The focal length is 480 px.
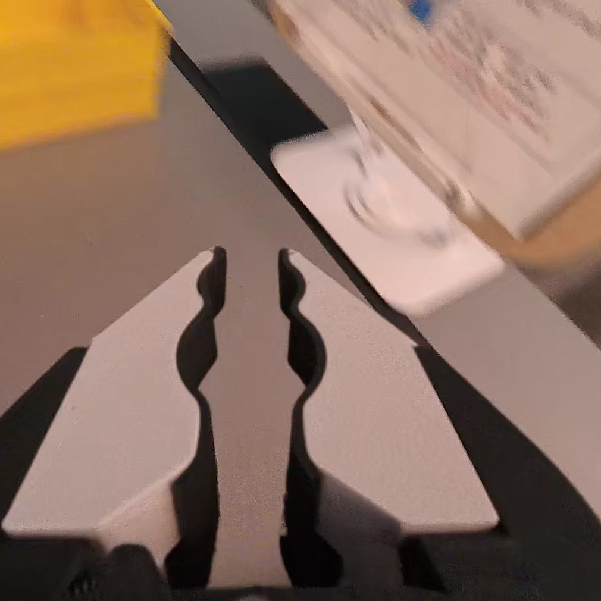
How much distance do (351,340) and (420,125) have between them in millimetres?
291

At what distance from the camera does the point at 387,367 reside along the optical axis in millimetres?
92

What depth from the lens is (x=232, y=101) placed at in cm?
55.9

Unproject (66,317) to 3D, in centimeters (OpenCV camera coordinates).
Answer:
(-18.3, 1.3, 35.7)

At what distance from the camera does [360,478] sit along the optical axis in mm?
71

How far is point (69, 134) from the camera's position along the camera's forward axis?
0.46 m

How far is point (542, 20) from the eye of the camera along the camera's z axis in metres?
0.30

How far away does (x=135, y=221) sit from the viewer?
42.5 cm

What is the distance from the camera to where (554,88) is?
0.979 ft

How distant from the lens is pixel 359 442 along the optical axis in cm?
7.6

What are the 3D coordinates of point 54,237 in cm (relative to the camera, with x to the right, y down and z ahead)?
(-21.3, -5.4, 39.2)

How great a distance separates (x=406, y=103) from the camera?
352mm

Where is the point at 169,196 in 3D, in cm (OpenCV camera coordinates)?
(-12.9, -10.0, 45.1)
